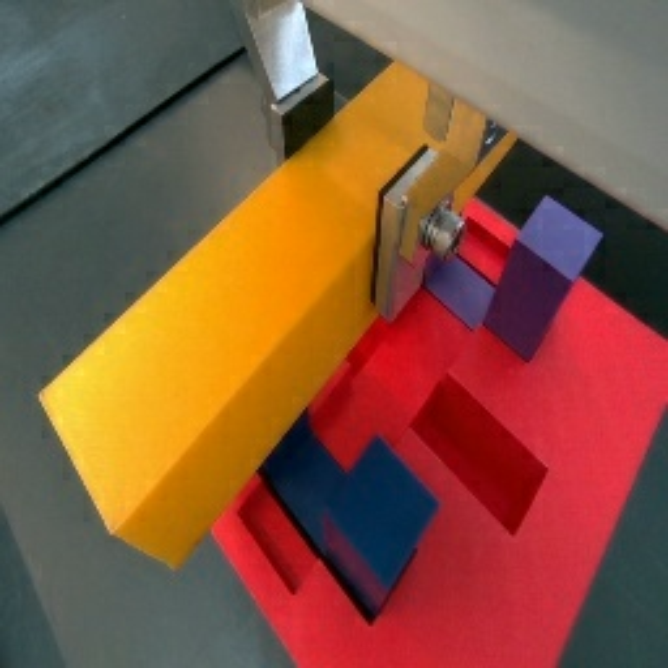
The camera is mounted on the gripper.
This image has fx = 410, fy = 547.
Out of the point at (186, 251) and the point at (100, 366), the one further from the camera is the point at (186, 251).
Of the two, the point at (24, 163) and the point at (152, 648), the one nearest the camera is the point at (152, 648).
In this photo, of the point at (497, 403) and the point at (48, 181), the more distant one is the point at (48, 181).
